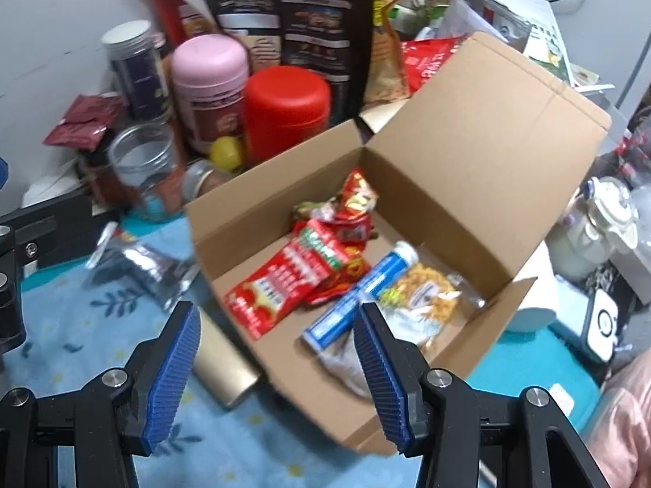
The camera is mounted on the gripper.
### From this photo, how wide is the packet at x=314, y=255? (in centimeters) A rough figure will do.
around 5cm

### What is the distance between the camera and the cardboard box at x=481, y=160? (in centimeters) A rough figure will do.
around 33cm

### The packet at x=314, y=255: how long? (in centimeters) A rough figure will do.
around 13cm

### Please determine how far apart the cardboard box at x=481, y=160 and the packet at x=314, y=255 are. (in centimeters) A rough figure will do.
around 21cm

